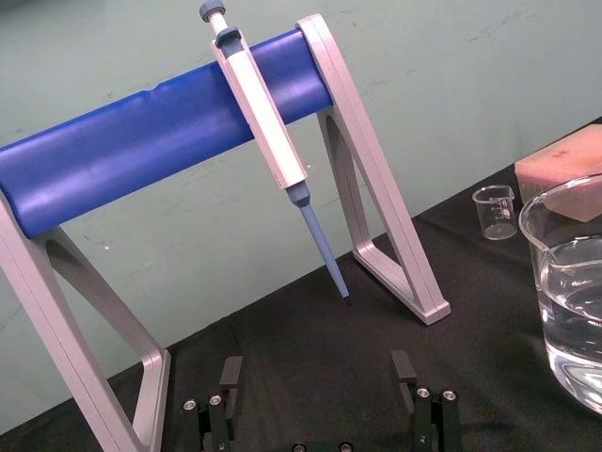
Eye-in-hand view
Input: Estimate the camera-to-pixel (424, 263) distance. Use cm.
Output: 29.6 cm
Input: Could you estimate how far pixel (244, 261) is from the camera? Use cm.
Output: 72.2 cm
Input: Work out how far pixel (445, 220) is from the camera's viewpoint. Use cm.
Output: 42.3 cm
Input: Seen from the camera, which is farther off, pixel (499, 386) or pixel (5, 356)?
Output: pixel (5, 356)
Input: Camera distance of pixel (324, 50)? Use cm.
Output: 27.4 cm
